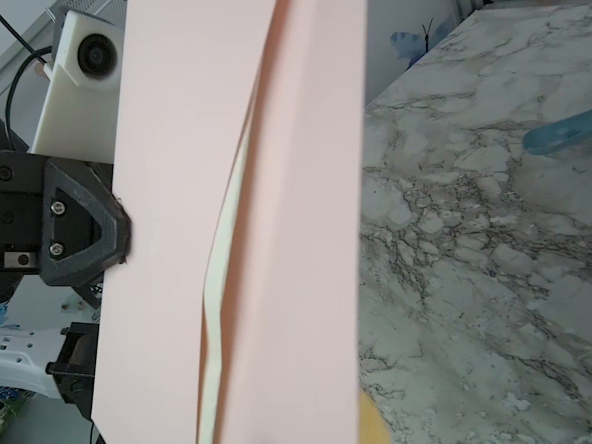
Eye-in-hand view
the spot at pixel 267,186 distance from viewpoint (m) = 0.100
the spot at pixel 410,145 distance from viewpoint (m) = 0.607
the spot at pixel 222,174 distance from viewpoint (m) = 0.112
the spot at pixel 512,432 distance from viewpoint (m) = 0.314
the spot at pixel 243,32 distance from viewpoint (m) = 0.107
the spot at pixel 292,76 distance from viewpoint (m) = 0.093
